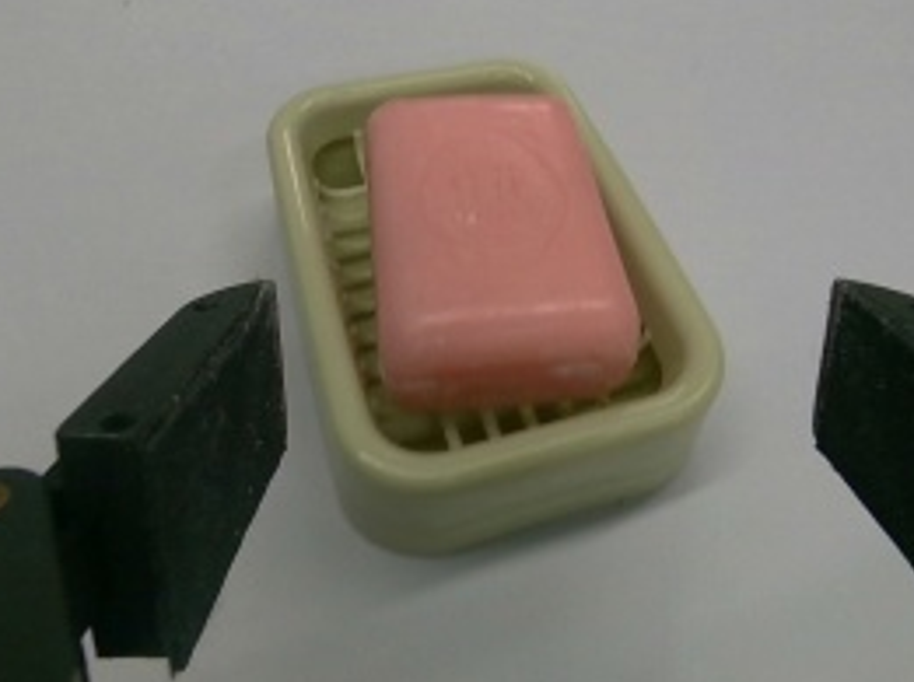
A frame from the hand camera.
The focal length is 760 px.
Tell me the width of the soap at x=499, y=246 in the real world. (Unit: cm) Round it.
about 5 cm
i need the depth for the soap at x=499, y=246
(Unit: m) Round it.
about 0.16 m
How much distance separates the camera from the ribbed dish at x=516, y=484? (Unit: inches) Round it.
about 6 in
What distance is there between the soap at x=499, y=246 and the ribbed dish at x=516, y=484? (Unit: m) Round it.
about 0.05 m
